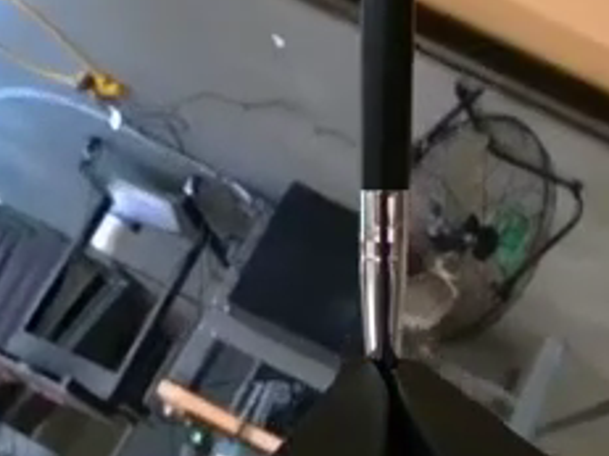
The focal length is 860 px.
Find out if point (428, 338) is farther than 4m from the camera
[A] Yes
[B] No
B
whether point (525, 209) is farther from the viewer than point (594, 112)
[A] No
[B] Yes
B
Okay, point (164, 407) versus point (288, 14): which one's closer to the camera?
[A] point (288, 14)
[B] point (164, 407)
A
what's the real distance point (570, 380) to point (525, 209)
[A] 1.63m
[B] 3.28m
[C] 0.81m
A
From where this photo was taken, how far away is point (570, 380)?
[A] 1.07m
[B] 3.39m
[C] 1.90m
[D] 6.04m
B
